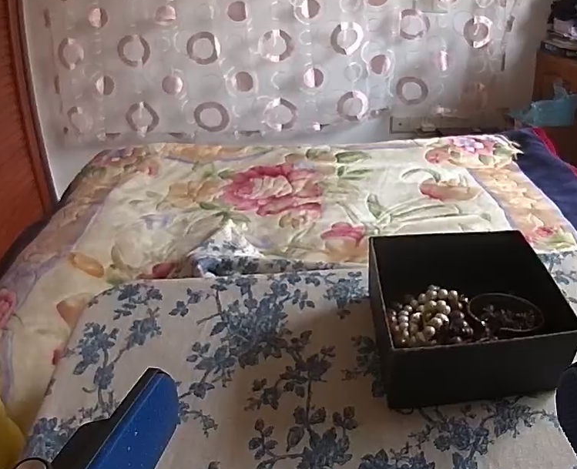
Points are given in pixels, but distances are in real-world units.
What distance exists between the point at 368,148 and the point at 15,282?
3.529 ft

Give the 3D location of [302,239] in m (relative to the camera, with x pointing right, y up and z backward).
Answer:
(0.029, -0.012, -1.012)

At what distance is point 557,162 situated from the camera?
1269 millimetres

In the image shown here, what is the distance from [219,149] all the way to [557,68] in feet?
5.198

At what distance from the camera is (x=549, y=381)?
274 mm

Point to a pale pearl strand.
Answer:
(427, 314)

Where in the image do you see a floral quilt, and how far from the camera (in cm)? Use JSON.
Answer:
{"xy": [308, 199], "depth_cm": 119.1}

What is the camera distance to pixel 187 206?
3.972 feet

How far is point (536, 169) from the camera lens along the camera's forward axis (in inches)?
49.44

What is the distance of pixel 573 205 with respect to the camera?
106.8cm

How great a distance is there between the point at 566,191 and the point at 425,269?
1015mm

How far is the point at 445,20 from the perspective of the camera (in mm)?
1932

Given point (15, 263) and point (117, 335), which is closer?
point (117, 335)

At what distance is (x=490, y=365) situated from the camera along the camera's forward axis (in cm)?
26.4

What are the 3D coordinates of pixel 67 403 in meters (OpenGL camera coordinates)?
(-0.169, -0.122, -0.311)

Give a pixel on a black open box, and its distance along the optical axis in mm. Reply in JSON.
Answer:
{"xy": [478, 376], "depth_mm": 270}

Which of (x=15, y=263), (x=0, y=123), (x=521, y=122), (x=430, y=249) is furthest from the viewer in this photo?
(x=521, y=122)

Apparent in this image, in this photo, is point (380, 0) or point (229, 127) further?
point (229, 127)

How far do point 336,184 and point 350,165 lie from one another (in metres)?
0.121

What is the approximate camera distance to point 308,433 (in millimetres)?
282
